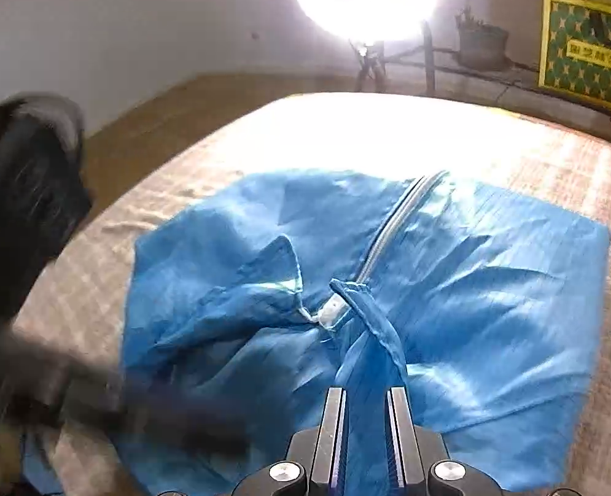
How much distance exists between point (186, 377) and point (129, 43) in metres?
2.572

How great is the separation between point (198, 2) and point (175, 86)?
0.638 m

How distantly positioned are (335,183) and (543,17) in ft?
2.693

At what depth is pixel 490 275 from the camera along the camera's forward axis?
19.0 centimetres

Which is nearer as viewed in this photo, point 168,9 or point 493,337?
point 493,337

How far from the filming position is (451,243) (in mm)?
216

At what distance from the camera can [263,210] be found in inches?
11.51

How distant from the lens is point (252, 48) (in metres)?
1.937

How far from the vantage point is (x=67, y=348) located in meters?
0.289

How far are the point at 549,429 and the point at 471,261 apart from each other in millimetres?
109

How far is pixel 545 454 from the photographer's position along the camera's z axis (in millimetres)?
109

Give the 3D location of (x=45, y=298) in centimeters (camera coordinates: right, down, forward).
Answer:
(-30.7, 4.4, 36.2)

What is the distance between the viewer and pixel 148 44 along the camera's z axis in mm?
2112

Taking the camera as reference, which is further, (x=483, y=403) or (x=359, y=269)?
(x=359, y=269)

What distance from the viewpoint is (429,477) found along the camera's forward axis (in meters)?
0.067

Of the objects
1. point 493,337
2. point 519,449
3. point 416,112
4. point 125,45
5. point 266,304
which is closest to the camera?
point 519,449

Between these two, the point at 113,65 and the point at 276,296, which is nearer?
the point at 276,296

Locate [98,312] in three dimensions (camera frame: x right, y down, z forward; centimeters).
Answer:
(-19.7, 5.2, 31.3)

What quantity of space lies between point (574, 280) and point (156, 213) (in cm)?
41.9

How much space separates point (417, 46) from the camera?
1119 millimetres

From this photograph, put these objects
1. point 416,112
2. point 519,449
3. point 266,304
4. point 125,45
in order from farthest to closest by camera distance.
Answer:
point 125,45 → point 416,112 → point 266,304 → point 519,449

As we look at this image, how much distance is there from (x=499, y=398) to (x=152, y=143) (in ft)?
5.687

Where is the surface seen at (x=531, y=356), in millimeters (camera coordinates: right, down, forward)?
(102, 48, 143)
